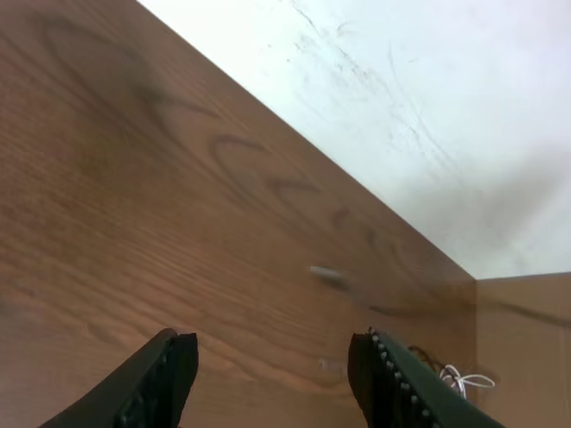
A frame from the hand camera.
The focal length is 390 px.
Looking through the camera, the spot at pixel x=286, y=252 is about 0.523 metres away.
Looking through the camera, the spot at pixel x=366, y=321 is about 0.624 metres away.
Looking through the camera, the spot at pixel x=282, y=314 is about 0.499 metres away.
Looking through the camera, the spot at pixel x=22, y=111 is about 0.326 metres away.
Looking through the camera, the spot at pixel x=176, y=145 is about 0.431 metres away.
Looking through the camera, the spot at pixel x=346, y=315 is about 0.589 metres away.
